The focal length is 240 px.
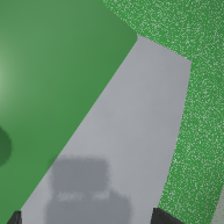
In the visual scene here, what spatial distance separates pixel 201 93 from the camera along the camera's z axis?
4.804 feet

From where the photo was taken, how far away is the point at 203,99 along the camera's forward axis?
4.831 feet

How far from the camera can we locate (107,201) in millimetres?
361

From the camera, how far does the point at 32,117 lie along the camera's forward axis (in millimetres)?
314

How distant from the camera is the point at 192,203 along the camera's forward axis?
4.762 feet

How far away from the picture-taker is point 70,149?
0.336 meters

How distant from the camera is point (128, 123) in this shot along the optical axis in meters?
0.375

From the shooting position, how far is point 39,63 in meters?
0.319

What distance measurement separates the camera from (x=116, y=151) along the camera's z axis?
36.6 centimetres
